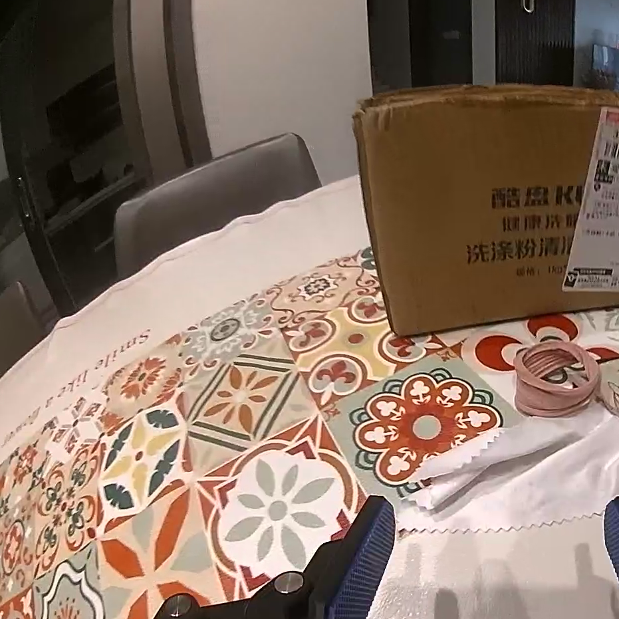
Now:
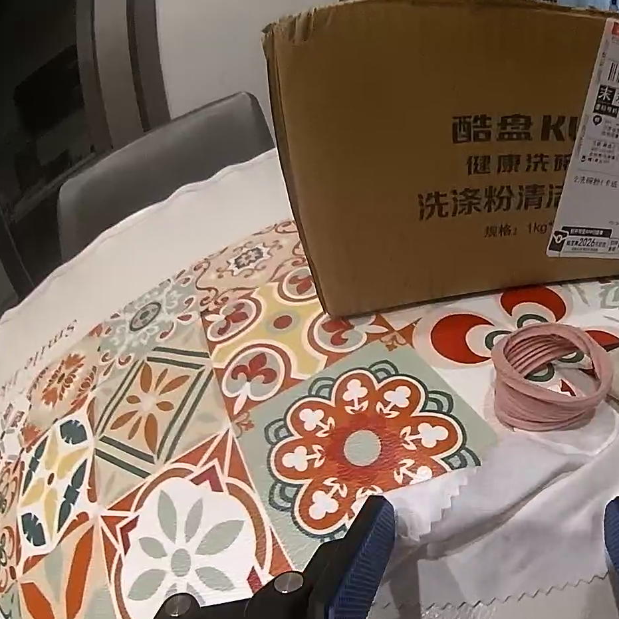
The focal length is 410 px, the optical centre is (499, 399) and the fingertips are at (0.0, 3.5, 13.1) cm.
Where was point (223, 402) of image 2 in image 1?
[311, 396]
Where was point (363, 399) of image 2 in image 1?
[426, 395]
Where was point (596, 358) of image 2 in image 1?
[588, 366]
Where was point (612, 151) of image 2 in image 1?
[609, 209]
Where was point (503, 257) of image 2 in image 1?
[529, 292]
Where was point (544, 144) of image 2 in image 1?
[558, 207]
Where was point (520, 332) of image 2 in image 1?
[536, 347]
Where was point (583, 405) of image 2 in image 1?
[577, 395]
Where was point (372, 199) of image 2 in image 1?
[433, 249]
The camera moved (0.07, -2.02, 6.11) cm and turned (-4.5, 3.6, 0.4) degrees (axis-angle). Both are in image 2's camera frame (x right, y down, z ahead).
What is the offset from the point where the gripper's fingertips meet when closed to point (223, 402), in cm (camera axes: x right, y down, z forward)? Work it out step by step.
Same point in image 1: (311, 396)
Lens distortion: too large to triangulate
Estimated depth ≈ 15.9 cm
Right of the camera ≈ -12.8 cm
Down from the camera ≈ 0.2 cm
From the fingertips = (right, down, depth) - fingertips = (-12.8, 0.2, 15.9) - (0.0, 3.5, 13.1) = (-12.8, -3.3, 2.8) cm
Between the fingers? no
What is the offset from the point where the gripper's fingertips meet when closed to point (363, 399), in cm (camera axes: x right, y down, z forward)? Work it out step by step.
Same point in image 1: (426, 395)
Lens distortion: too large to triangulate
Estimated depth ≈ 16.3 cm
Right of the camera ≈ -5.6 cm
Down from the camera ≈ 0.0 cm
From the fingertips = (right, down, depth) - fingertips = (-5.6, 0.0, 16.3) - (0.0, 3.5, 13.1) = (-5.6, -3.5, 3.2) cm
Between the fingers? no
